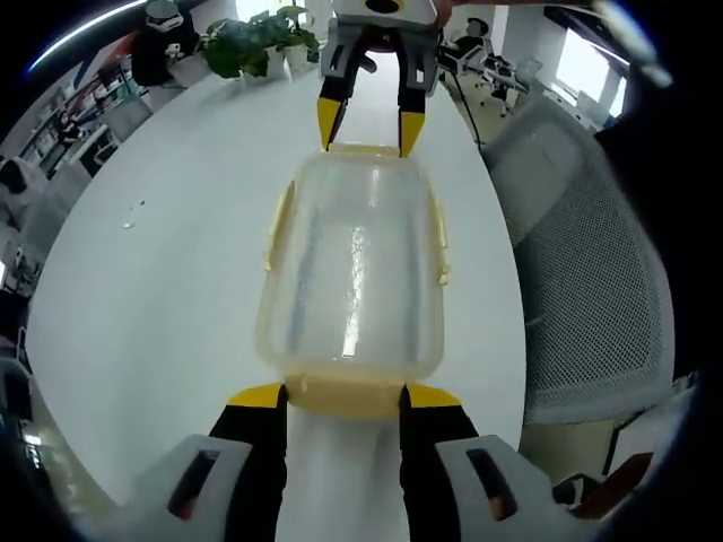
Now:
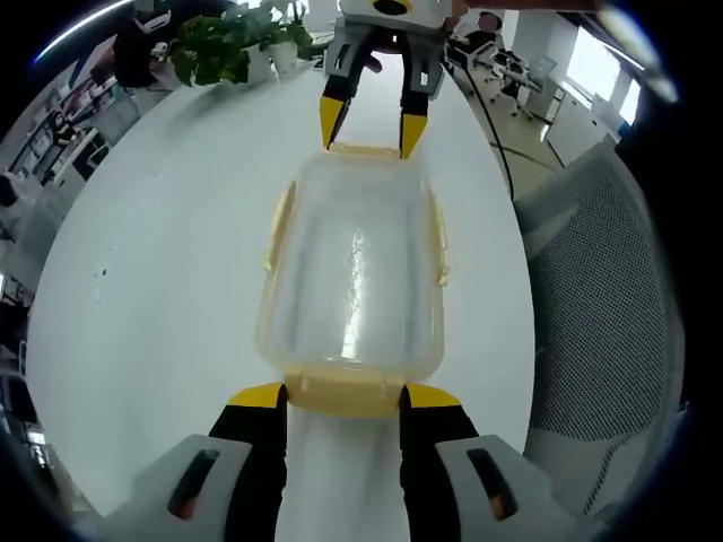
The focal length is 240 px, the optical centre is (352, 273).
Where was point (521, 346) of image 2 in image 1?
[492, 226]
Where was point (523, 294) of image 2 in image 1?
[488, 197]
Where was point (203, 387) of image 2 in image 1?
[238, 254]
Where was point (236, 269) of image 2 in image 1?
[273, 179]
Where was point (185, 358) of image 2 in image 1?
[224, 237]
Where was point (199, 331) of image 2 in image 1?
[240, 217]
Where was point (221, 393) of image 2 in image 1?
[254, 254]
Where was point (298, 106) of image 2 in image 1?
[311, 95]
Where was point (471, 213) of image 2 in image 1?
[443, 152]
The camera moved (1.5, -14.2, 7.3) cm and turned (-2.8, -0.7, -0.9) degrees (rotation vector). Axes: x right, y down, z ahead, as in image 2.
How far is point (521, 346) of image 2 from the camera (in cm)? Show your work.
In image 1: (492, 226)
Lens distortion: too large to triangulate
Depth ≈ 18.7 cm
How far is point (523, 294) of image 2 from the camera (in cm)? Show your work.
In image 1: (488, 197)
Lens distortion: too large to triangulate
Depth ≈ 21.0 cm
